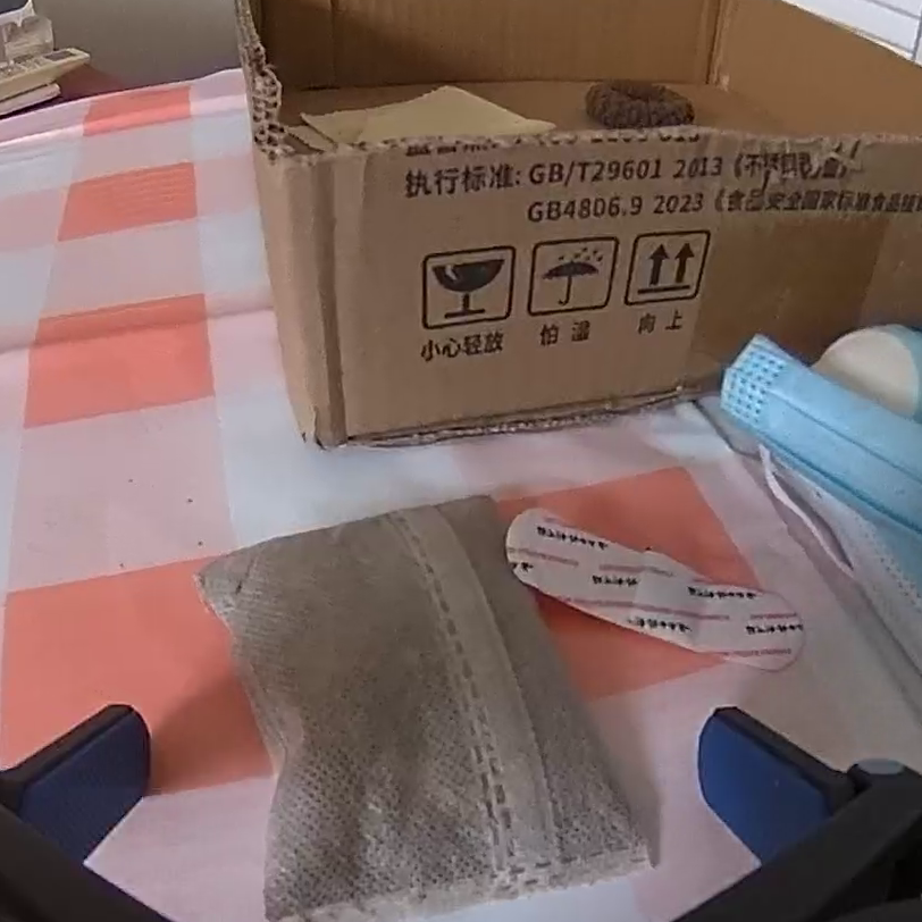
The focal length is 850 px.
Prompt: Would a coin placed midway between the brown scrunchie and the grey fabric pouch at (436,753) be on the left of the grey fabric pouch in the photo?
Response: no

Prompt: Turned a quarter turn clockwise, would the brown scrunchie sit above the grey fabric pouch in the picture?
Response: no

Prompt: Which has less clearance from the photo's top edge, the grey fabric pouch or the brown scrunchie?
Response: the brown scrunchie

